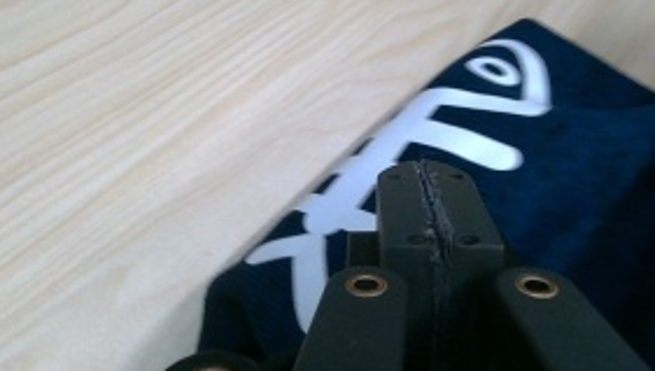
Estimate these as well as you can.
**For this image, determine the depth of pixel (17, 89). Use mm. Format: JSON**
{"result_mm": 229}

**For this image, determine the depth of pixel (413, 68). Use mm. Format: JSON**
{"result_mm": 258}

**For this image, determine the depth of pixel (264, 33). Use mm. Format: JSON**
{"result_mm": 259}

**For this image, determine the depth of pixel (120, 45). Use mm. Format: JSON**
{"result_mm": 246}

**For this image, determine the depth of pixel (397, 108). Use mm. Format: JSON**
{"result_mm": 243}

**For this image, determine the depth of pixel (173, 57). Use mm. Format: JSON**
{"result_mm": 245}

